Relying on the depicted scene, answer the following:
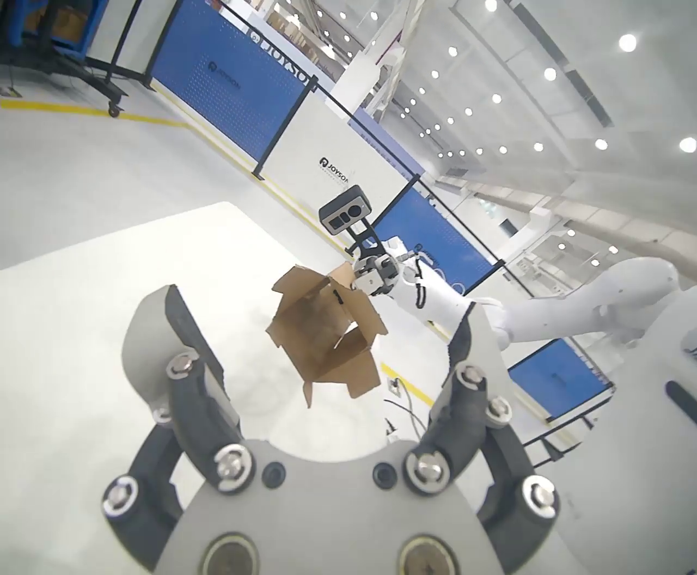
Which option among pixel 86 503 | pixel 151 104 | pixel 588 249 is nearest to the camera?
pixel 86 503

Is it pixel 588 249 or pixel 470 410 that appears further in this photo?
pixel 588 249

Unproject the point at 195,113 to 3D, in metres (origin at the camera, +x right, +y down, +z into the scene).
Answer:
(-1.571, -2.033, 2.852)

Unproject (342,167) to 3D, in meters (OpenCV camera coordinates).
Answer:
(0.104, -1.377, 2.868)

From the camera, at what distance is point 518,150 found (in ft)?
16.97

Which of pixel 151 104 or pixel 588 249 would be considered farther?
pixel 588 249

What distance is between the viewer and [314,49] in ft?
14.90

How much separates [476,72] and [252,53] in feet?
13.92

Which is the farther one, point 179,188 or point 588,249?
point 588,249

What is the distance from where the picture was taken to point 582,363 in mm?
3041

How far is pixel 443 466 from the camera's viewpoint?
56mm

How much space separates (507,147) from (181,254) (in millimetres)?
6982

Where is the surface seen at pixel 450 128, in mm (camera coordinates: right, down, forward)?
(2766, -3870, 5979)

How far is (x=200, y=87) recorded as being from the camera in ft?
8.78

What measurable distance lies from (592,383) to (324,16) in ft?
23.65

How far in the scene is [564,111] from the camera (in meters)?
3.76

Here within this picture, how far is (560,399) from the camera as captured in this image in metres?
3.29

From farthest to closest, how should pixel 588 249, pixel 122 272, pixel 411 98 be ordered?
1. pixel 411 98
2. pixel 588 249
3. pixel 122 272

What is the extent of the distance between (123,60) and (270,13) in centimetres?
275.3

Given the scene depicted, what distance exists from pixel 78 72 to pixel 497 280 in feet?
14.82

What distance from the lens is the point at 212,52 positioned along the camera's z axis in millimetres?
2511

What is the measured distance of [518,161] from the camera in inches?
213.20

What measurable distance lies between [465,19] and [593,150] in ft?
9.59
